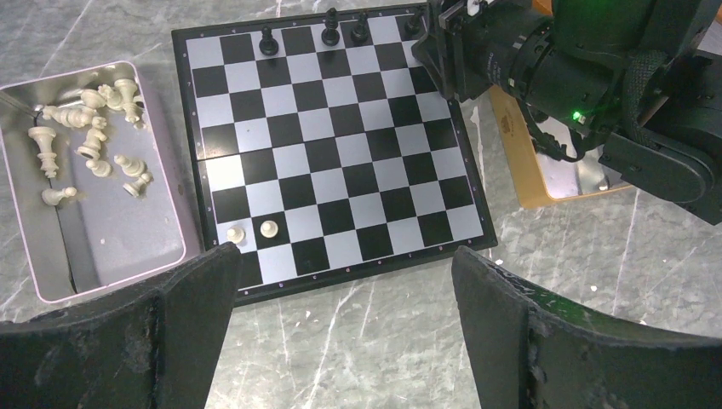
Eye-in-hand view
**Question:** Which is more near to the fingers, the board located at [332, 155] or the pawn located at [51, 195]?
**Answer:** Closest is the board.

